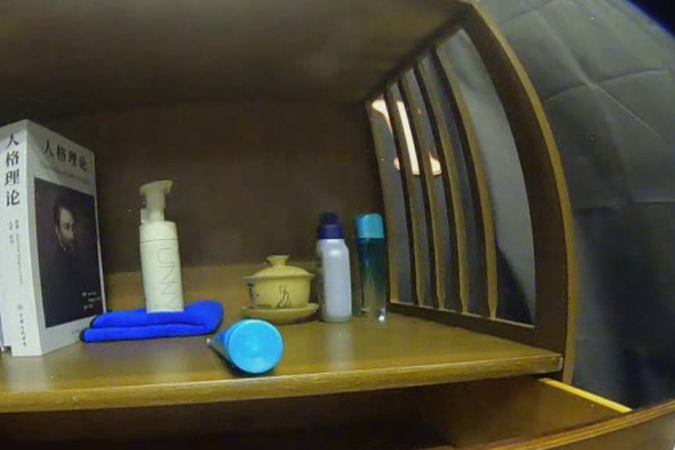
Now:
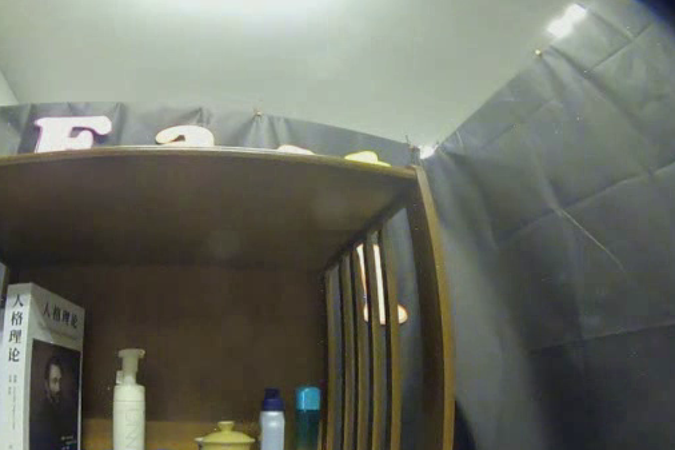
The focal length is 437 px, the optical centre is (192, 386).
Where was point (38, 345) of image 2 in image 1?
[41, 185]
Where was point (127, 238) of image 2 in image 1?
[133, 71]
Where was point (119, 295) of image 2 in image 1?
[133, 139]
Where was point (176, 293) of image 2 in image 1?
[198, 130]
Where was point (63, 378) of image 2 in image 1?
[76, 224]
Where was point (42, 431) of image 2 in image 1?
[57, 287]
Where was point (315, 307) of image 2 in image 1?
[359, 141]
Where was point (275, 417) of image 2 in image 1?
[336, 245]
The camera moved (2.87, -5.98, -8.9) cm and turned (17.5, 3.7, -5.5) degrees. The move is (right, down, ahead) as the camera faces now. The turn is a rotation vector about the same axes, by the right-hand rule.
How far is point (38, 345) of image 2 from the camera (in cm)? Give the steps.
Same point in image 1: (41, 185)
Lens distortion: too large to triangulate
Depth by eye ≈ 50.1 cm
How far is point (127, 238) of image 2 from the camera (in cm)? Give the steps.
Same point in image 1: (133, 71)
Lens distortion: too large to triangulate
Depth by eye ≈ 57.3 cm
